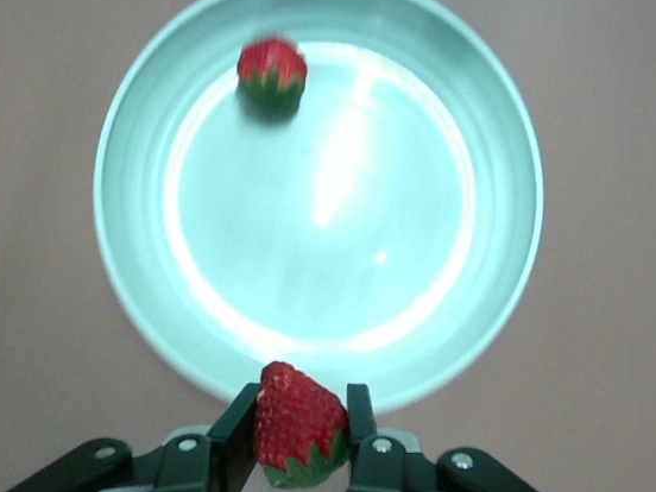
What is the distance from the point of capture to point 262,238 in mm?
219

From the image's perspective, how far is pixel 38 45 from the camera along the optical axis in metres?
0.222

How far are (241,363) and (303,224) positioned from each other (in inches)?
2.76

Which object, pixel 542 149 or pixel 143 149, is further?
pixel 542 149

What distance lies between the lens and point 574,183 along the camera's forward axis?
23.8 centimetres

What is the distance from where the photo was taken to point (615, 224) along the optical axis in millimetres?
239

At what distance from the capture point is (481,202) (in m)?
0.225

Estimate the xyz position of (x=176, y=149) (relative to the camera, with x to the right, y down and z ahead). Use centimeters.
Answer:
(-7.0, -4.5, 21.5)

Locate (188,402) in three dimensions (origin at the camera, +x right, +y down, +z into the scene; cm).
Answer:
(-6.7, 7.4, 21.8)

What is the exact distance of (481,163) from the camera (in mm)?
225

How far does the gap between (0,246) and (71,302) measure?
0.137 ft

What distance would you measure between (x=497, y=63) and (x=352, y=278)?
0.119 m

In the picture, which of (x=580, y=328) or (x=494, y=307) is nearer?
(x=494, y=307)

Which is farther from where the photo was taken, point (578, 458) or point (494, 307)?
point (578, 458)

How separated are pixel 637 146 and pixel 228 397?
243 mm

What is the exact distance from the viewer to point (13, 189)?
0.217 meters

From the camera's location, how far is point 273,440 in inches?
4.90

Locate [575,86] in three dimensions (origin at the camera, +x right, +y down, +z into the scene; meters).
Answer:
(0.131, -0.085, 0.241)

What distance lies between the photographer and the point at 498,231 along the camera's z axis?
8.67 inches

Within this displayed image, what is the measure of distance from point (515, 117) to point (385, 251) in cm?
8.6

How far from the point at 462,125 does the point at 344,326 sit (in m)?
0.114
